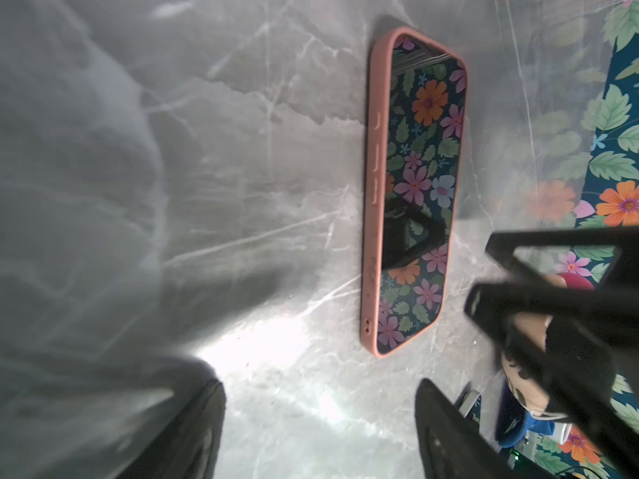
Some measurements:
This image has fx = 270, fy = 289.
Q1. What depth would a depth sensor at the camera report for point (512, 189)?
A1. Looks like 26.6 cm.

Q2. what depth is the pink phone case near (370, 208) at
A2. The pink phone case near (370, 208) sits about 13.0 cm away.

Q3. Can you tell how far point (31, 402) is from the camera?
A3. Maybe 6.9 cm.

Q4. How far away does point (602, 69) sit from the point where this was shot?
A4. Roughly 45.3 cm.

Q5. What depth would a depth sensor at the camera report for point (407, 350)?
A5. About 18.5 cm.

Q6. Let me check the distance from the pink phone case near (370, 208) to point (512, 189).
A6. Close to 21.9 cm.

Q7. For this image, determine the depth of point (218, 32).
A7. Roughly 8.2 cm from the viewpoint.

